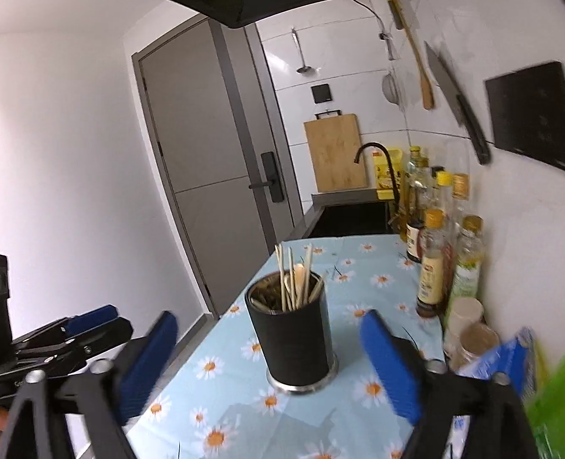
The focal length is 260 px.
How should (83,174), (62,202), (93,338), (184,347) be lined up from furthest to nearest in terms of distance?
(184,347), (83,174), (62,202), (93,338)

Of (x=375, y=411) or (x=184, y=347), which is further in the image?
(x=184, y=347)

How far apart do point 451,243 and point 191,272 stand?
182.1 cm

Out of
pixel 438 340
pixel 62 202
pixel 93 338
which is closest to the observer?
pixel 93 338

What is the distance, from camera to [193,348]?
5.503ft

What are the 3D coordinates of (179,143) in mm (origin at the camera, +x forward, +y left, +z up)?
(1501, 648, 560)

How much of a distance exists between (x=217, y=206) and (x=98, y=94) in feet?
3.662

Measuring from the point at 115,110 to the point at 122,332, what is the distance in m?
1.729

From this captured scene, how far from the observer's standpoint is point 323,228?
1088 millimetres

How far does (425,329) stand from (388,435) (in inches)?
8.55

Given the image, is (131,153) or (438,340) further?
(131,153)

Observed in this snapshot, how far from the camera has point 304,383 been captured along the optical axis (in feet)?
1.098

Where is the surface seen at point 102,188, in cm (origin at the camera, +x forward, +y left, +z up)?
(123.6, 104.4, 25.9)

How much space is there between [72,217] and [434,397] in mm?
1529

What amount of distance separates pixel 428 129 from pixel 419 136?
6.54 inches

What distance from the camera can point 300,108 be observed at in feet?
3.900

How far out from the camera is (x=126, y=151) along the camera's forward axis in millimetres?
1409

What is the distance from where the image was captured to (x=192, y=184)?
1.589m

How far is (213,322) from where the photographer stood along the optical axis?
1957 mm

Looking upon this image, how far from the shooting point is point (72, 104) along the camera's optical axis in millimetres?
996

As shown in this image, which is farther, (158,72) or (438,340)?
(158,72)

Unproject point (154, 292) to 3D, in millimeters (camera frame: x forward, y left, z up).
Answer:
(1551, 858, -413)

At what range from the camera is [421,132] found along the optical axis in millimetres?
754
